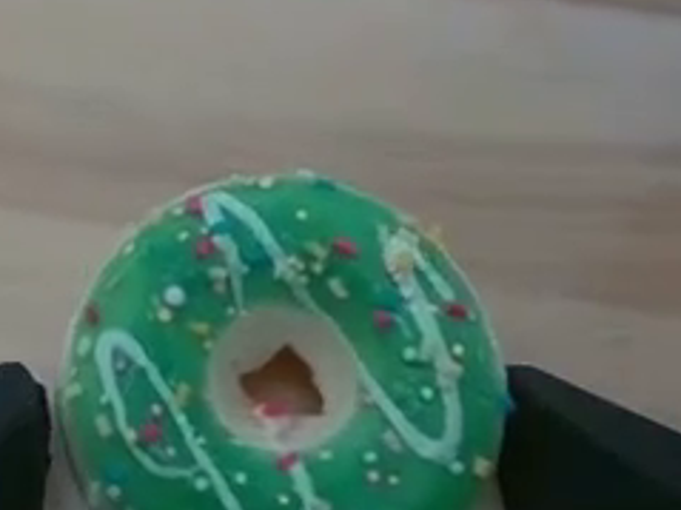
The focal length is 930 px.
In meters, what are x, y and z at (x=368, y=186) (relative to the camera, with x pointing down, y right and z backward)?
(-0.009, 0.003, -0.124)

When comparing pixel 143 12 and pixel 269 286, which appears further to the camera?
pixel 143 12

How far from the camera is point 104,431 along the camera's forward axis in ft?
0.303

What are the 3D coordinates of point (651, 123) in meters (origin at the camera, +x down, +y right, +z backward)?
(-0.018, 0.041, -0.133)

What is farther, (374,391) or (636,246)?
(636,246)

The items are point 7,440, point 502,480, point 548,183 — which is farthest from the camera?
point 548,183

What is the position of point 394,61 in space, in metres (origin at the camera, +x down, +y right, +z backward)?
(-0.027, 0.007, -0.132)

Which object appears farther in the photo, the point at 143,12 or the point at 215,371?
the point at 143,12

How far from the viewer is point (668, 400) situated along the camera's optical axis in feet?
0.391

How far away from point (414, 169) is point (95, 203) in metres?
0.043

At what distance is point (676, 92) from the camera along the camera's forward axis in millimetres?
136

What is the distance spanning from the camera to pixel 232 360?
9.8cm

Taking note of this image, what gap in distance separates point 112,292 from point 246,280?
0.57 inches

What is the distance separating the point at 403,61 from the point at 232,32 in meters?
0.024

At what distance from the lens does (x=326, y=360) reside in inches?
3.93

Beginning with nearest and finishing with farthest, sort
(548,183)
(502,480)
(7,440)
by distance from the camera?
(7,440) < (502,480) < (548,183)

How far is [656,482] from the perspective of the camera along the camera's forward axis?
0.080 m

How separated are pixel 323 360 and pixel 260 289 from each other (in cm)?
1.0

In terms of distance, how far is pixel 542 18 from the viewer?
13.8cm

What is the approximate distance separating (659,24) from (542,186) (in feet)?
0.106

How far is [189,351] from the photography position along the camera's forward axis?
0.096 metres

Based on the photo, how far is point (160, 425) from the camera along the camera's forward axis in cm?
9.3
